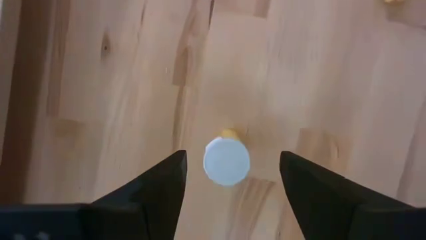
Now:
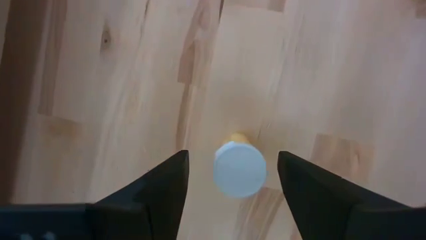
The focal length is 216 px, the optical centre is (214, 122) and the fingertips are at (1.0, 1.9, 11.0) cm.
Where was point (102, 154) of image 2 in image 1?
[105, 152]
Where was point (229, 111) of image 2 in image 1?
[221, 109]
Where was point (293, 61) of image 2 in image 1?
[278, 61]
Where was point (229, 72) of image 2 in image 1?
[220, 74]
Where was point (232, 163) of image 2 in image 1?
[219, 157]
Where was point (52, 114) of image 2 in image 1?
[59, 116]
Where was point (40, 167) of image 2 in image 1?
[48, 165]
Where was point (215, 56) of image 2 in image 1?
[207, 60]
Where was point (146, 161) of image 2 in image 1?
[146, 159]
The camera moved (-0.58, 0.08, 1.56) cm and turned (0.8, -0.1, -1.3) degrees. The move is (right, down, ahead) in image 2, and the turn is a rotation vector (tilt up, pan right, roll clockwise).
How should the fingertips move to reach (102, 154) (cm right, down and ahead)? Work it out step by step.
Same point in image 1: (105, 152)
Lens distortion: small
Corrected for the turn = (105, 152) rotated by (-0.8, 0.1, 1.3) degrees = (105, 153)
Shift in x = 105 - 102 = 3 px, too small to triangulate
Depth ≈ 17.1 cm
Right of the camera = (x - centre x) × depth / focal length = (102 - 214) × 17.1 / 216 = -8.9 cm
Down from the camera = (y - centre y) × depth / focal length = (154 - 122) × 17.1 / 216 = 2.5 cm
Offset = (right, down, depth) - fingertips = (-8.9, 2.5, 17.1) - (1.0, 1.9, 11.0) = (-9.9, 0.6, 6.1) cm
Between the fingers? no
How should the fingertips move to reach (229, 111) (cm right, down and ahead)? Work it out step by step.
Same point in image 1: (221, 109)
Lens distortion: small
Corrected for the turn = (221, 109) rotated by (-0.8, 0.1, 1.3) degrees = (222, 112)
Shift in x = 222 - 229 = -7 px, too small to triangulate
Depth ≈ 16.1 cm
Right of the camera = (x - centre x) × depth / focal length = (229 - 214) × 16.1 / 216 = 1.1 cm
Down from the camera = (y - centre y) × depth / focal length = (111 - 122) × 16.1 / 216 = -0.8 cm
Offset = (right, down, depth) - fingertips = (1.1, -0.8, 16.1) - (1.0, 1.9, 11.0) = (0.1, -2.7, 5.1) cm
Between the fingers? no
